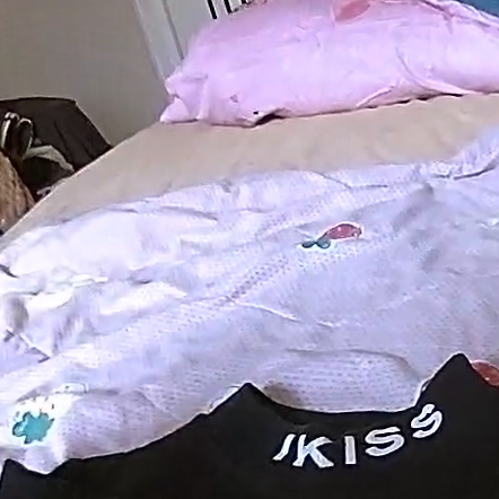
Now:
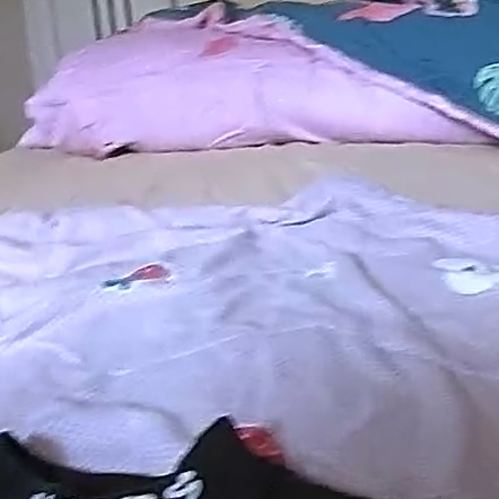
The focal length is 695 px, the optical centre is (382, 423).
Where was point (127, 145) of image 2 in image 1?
[274, 111]
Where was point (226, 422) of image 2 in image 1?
[461, 359]
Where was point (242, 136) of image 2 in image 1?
[388, 94]
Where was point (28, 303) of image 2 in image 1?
[229, 268]
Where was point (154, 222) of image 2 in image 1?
[333, 185]
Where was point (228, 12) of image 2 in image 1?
out of view
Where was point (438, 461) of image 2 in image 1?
out of view
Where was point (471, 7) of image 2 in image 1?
out of view
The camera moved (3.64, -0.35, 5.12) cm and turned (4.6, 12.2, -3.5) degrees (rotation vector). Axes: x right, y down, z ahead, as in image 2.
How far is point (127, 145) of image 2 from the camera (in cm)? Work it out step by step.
Match in image 1: (274, 111)
Lens distortion: too large to triangulate
Depth by eye ≈ 107.8 cm
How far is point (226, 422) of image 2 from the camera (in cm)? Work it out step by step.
Match in image 1: (461, 359)
Lens distortion: small
Corrected for the turn = (461, 359) rotated by (-4.6, -12.2, 3.5) degrees = (314, 416)
Shift in x = 314 - 226 = 88 px
Pixels from centre = 314 - 382 = -68 px
Depth = (focal length * move right - pixels from centre * move ahead) / shift = (695 * 3.64 - (-68) * 5.12) / 88 = (2529.8 - (-348.16)) / 88 = 2877.96 / 88 = 32.7 cm
